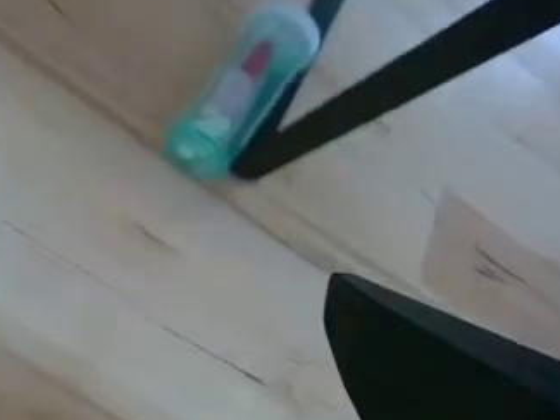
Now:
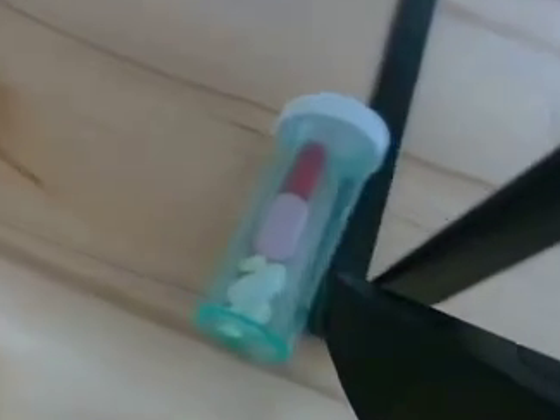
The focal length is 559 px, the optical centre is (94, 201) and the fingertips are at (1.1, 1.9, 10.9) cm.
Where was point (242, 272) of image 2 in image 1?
[201, 116]
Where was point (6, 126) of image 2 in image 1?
out of view
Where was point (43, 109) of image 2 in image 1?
out of view
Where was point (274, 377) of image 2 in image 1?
[206, 191]
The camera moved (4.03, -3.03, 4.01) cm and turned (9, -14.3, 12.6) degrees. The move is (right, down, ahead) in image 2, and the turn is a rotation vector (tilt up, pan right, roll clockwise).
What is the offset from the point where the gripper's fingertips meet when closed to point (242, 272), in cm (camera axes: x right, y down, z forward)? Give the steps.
Same point in image 1: (201, 116)
Lens distortion: small
Without the rotation = (201, 116) rotated by (-9, 14.3, -12.6) degrees = (339, 162)
Disparity in y = 162 − 272 = -110 px
Pixels from centre = 162 − 201 = -39 px
Depth = (focal length × move down − pixels from centre × move ahead) / disparity = (559 × (-3.03) − (-39) × 4.01) / (-110) = (-1693.77 − (-156.39)) / (-110) = -1537.38 / (-110) = 14.0 cm
Right of the camera = (x − centre x) × depth / focal length = (242 − 94) × 14.0 / 559 = 3.7 cm
Down from the camera = (y − centre y) × depth / focal length = (272 − 201) × 14.0 / 559 = 1.8 cm
Offset = (right, down, depth) − fingertips = (3.7, 1.8, 14.0) − (1.1, 1.9, 10.9) = (2.6, -0.1, 3.1) cm
Would closing now pinch that exact spot? no
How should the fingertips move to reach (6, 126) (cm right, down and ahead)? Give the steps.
Same point in image 1: out of view, so can't triangulate
Depth by eye ≈ 16.0 cm
Right of the camera = (x − centre x) × depth / focal length = (6 − 94) × 16.0 / 559 = -2.5 cm
Down from the camera = (y − centre y) × depth / focal length = (126 − 201) × 16.0 / 559 = -2.1 cm
Offset = (right, down, depth) − fingertips = (-2.5, -2.1, 16.0) − (1.1, 1.9, 10.9) = (-3.6, -4.0, 5.1) cm
Would closing now pinch that exact spot? no
